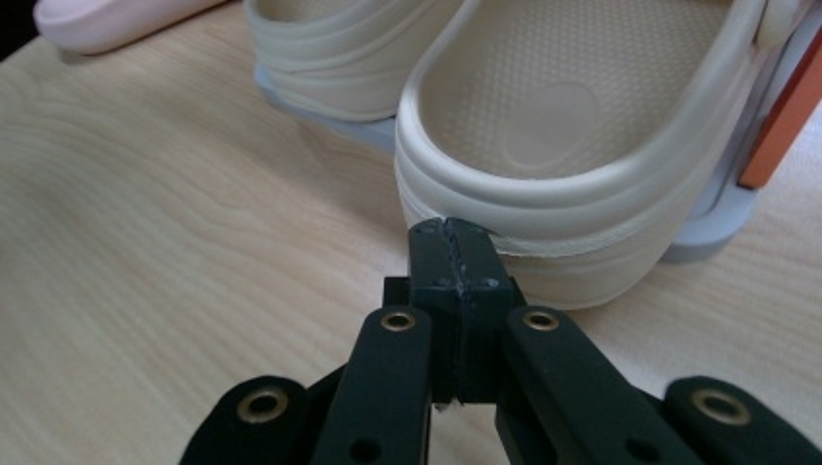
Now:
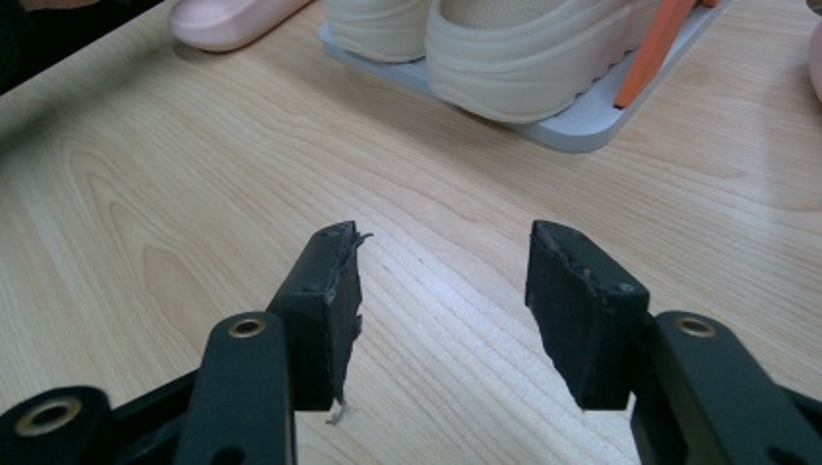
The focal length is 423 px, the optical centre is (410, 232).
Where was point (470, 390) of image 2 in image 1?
out of view
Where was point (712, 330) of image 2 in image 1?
on the gripper
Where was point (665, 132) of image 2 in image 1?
[819, 217]
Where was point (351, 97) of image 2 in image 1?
[312, 174]
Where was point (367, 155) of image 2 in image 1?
[348, 280]
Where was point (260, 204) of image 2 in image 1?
[191, 381]
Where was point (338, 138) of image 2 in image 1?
[300, 249]
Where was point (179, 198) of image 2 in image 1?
[64, 372]
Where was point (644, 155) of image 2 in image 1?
[797, 263]
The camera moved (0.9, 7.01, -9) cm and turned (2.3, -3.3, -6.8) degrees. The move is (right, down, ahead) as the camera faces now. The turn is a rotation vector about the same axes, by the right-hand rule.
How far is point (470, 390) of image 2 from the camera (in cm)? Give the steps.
In image 1: out of view, so can't triangulate
Estimated depth ≈ 16.8 cm
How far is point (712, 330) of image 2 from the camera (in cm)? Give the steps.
In image 1: it moves with the camera, so can't triangulate
Estimated depth ≈ 6.6 cm
